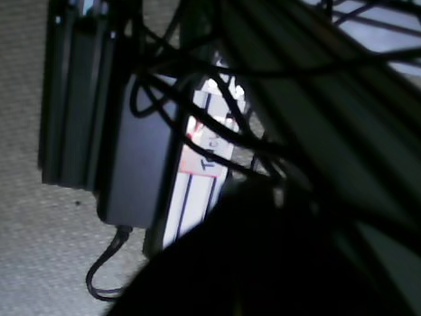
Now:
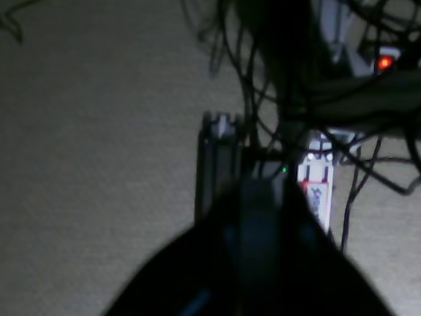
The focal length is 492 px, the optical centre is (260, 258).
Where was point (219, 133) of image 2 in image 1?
[82, 7]
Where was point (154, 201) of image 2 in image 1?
out of view
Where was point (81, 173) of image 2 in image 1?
out of view
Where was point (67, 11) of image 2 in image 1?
out of view
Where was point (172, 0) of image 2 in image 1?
out of view
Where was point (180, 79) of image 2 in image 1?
out of view
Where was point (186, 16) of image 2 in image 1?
out of view
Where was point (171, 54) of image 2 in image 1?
out of view
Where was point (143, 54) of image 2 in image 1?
out of view
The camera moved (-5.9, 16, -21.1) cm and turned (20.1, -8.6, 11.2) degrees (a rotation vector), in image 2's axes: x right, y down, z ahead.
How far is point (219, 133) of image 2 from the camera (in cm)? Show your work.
Same point in image 1: (82, 7)
Lens distortion: small
With the camera's turn undone = (82, 7) rotated by (-20.1, 8.6, -11.2) degrees = (151, 230)
Disparity in y = 230 − 133 = 97 px
Pixels from centre = 230 − 258 = -28 px
Depth = (focal length × move down − pixels from centre × move ahead) ÷ disparity = (492 × 16 − (-28) × (-21.1)) ÷ 97 = (7872 − 590.8) ÷ 97 = 7281.2 ÷ 97 = 75.1 cm
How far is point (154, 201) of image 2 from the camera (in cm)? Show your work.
Same point in image 1: out of view, so can't triangulate
Depth by eye ≈ 77.3 cm
